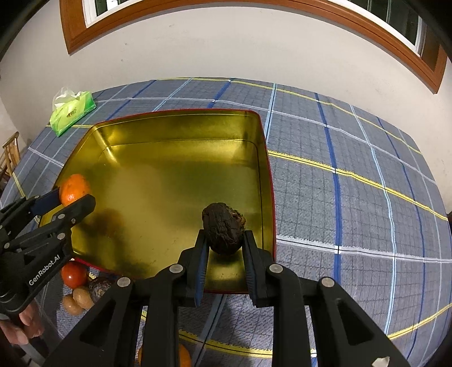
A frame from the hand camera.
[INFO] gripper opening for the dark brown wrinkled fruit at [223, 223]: 26 millimetres
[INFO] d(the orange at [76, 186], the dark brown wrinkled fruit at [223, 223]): 148 millimetres
